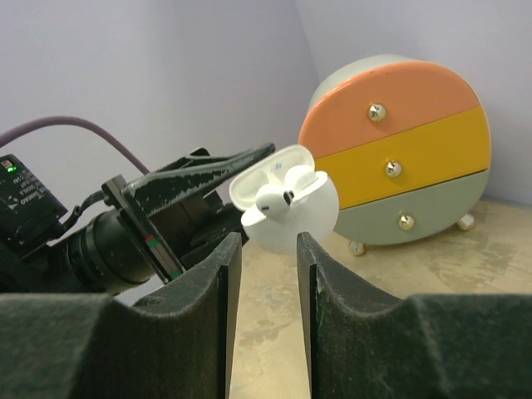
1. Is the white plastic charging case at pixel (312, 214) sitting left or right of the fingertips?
right
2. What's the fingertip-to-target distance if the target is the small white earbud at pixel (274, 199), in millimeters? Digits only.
18
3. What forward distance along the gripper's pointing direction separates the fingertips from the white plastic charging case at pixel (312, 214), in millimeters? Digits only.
12
